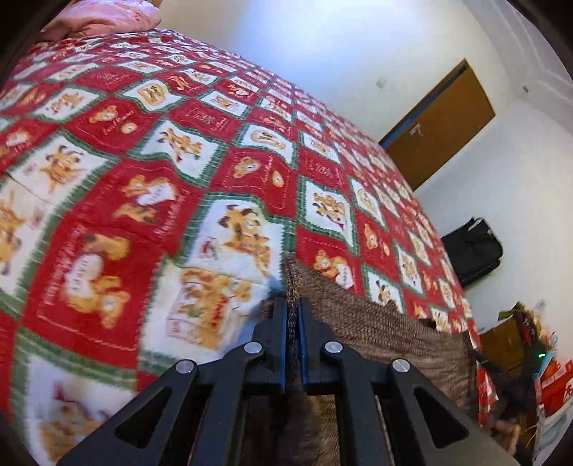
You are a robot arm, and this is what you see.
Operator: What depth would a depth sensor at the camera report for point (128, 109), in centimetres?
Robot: 16.9 centimeters
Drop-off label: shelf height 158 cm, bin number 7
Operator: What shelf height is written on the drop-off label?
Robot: The label gives a shelf height of 158 cm.
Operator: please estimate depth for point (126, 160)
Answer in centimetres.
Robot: 14.2 centimeters
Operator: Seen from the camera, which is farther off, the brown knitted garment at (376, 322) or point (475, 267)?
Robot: point (475, 267)
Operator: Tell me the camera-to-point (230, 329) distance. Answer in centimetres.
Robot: 11.9 centimeters
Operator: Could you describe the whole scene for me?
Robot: A broad red cloth printed with teddy bears in green-bordered squares fills much of the view, with a brown piece of fabric lying on it behind the dark gripper. Some pink fabric sits at the far left edge of the cloth. Pale walls and a brown wooden door appear in the background, all tilted by the camera angle.
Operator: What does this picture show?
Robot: It shows a dark robot gripper over a brown piece of fabric on a red patchwork-style cloth with teddy bear prints.
